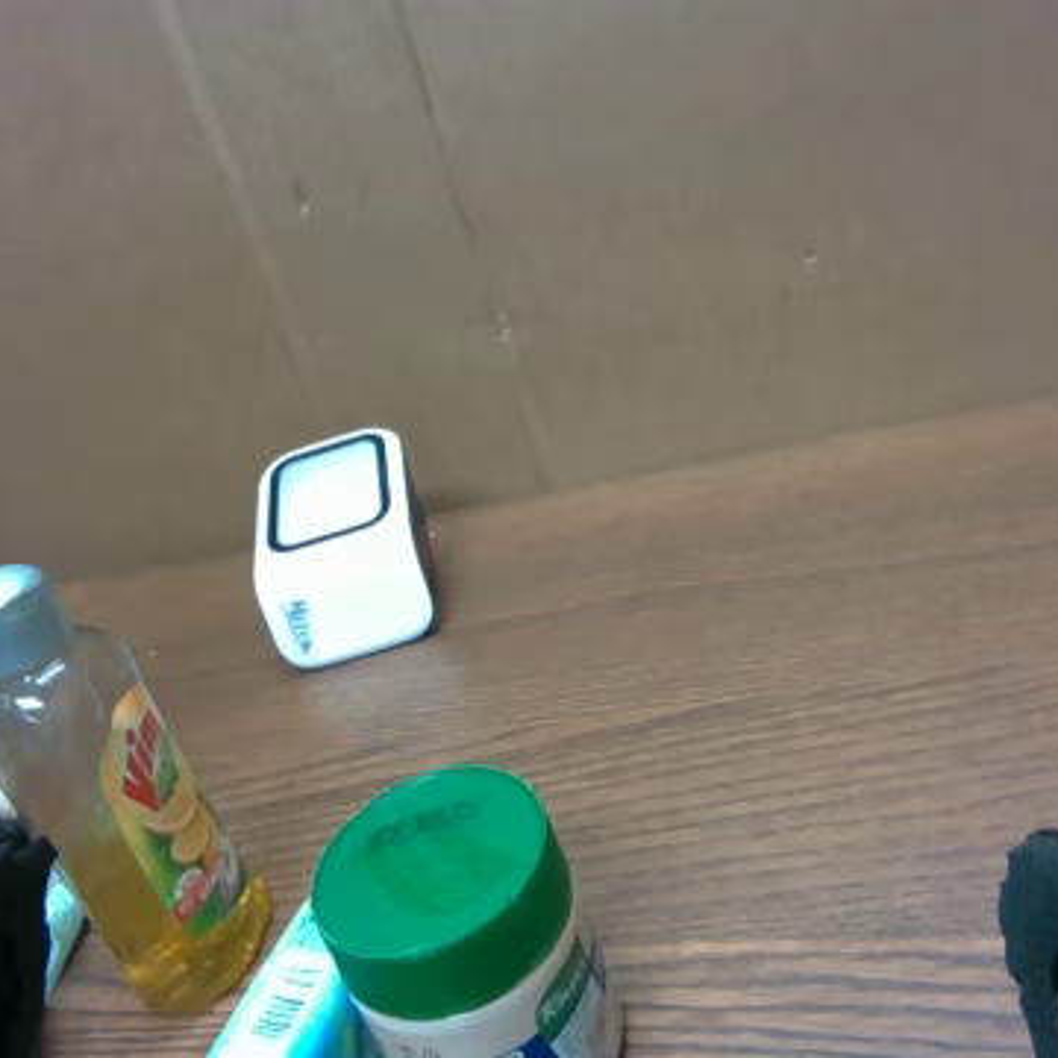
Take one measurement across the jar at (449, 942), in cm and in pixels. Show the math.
True size: about 6.1 cm
Edge pixels: (344, 985), (573, 893)
Size in the image = sqrt((573 - 344)^2 + (985 - 893)^2) = 247 px
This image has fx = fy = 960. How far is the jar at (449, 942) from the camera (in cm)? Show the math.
Depth = focal length * true size / size in the image = 960 * 6.1 / 247 = 23.7 cm
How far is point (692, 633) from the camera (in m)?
0.459
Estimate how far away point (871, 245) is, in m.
0.554
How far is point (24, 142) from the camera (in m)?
0.610
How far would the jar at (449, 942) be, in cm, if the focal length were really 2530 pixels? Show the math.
Depth = focal length * true size / size in the image = 2530 * 6.1 / 247 = 62.5 cm
